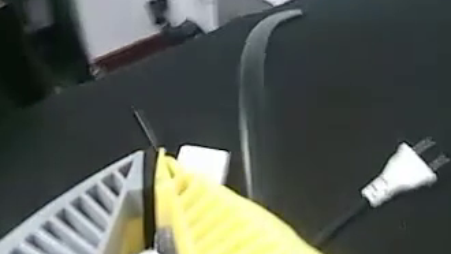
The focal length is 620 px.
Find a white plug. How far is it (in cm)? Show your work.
Pixel: (407, 172)
Endpoints: (386, 162), (417, 188)
Size in the image = √((417 − 386)² + (188 − 162)²) = 40 px
Real size ≈ 2.3 cm
Distance from the camera = focal length × real size ÷ size in the image = 620 × 2.3 ÷ 40 = 35.6 cm
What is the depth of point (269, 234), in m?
0.095
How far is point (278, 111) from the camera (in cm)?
43.3
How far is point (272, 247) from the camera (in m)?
0.092
